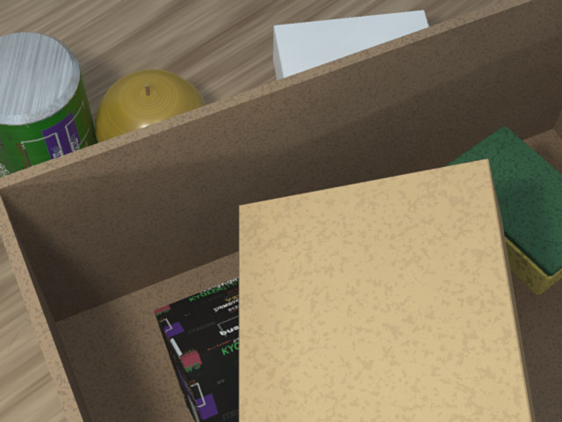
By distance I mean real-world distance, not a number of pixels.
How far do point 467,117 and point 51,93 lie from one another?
274 millimetres

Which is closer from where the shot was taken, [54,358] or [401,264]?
[54,358]

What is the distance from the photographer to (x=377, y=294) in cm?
51.6

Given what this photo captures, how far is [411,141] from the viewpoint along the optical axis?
669 mm

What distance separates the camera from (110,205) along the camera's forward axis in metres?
0.575

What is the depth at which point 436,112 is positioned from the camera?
0.651 meters

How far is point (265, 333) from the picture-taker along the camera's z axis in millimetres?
523

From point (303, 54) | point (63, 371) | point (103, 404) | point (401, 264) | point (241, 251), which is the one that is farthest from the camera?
point (303, 54)

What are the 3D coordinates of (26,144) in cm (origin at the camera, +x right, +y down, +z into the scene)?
(-16.1, -4.2, 63.5)

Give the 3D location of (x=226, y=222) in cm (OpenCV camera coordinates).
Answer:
(-3.5, 0.8, 65.1)

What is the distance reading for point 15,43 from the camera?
643 millimetres

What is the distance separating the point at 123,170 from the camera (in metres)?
0.552

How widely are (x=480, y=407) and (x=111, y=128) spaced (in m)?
0.324

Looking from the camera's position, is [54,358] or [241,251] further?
[241,251]

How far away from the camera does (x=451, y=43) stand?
59.0cm

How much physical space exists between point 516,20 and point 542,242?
134 mm

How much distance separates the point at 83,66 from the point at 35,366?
0.807ft

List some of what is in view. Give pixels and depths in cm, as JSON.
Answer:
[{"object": "sponge", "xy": [525, 206], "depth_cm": 61.7}]
